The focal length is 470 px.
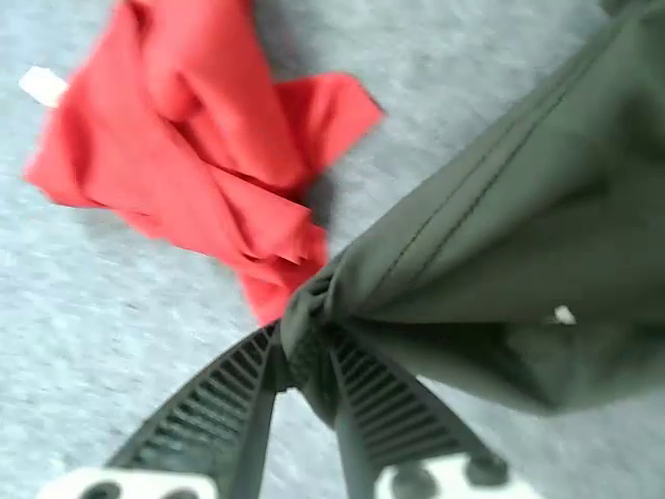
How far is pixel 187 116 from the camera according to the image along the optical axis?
199 mm

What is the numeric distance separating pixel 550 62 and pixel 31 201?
12.28 inches

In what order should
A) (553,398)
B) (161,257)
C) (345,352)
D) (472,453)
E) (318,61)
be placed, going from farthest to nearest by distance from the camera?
(161,257) > (318,61) > (553,398) > (345,352) > (472,453)

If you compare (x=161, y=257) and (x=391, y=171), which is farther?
(x=161, y=257)

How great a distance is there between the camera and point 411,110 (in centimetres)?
23.1

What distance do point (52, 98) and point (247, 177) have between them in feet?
0.577

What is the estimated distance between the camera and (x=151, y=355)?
0.930 ft

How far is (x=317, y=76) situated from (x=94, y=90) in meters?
0.108

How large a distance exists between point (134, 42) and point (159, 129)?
3.9 cm

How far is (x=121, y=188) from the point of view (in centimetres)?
25.3

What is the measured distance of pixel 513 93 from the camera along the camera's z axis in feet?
0.709

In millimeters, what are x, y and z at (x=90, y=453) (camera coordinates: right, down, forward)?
(-154, 130, 301)

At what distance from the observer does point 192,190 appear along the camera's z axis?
202mm

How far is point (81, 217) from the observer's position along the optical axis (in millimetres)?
294

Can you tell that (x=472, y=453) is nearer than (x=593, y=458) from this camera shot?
Yes

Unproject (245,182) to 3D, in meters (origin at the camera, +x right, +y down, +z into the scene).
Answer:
(-0.037, -0.030, 0.204)

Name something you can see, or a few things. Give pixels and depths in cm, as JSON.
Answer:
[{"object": "crumpled red shirt", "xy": [198, 157], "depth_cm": 20.3}]

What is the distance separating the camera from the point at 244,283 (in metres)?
0.242
